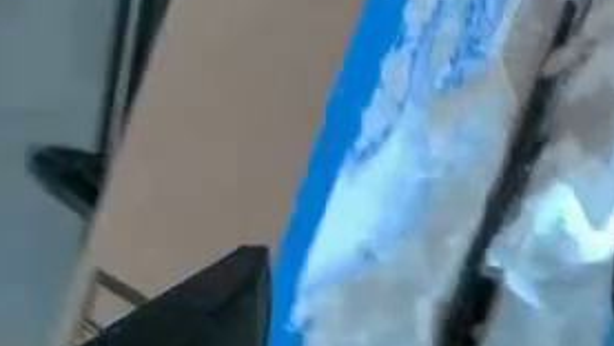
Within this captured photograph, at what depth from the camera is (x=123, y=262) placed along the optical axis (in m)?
0.377

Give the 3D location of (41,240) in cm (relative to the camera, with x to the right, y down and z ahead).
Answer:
(-63.0, 16.1, 179.7)

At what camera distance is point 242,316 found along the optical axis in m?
0.092

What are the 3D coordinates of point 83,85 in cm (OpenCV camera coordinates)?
(-53.8, -21.4, 180.8)

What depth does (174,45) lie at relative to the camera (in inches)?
15.51

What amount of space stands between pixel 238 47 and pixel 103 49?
150.7 cm

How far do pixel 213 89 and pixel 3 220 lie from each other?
167.7cm

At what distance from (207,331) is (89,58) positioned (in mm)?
1828

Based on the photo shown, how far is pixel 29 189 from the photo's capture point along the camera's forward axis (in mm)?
1849

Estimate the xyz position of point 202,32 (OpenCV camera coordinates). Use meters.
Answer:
(-0.054, -0.074, 0.385)

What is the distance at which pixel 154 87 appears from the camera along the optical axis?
0.395 metres

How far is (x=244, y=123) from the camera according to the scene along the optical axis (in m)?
0.359

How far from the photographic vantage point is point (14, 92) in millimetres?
1949

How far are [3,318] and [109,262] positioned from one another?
5.271ft

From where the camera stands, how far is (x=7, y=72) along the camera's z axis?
197.6 cm

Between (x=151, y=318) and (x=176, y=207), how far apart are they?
0.969ft

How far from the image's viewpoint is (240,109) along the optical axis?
36.2 cm
